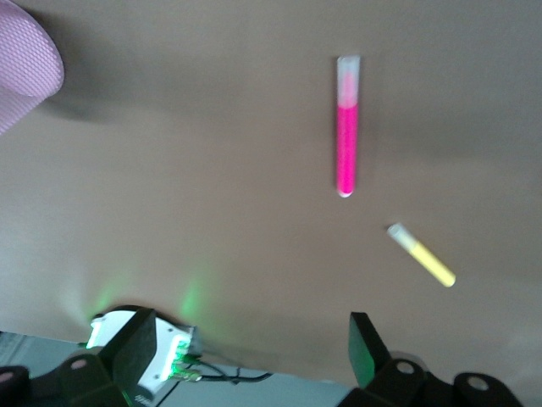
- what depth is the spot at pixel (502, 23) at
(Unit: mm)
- Roughly 213 millimeters.
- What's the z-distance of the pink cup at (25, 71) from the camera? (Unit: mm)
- Roughly 237 millimeters.
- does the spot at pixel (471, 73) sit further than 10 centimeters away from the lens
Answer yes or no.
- Yes.
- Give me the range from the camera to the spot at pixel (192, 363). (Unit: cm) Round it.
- Roughly 66 centimeters.
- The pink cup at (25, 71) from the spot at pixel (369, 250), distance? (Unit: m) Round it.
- Roughly 0.37 meters.
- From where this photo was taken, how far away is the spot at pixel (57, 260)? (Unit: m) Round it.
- Roughly 0.50 meters.
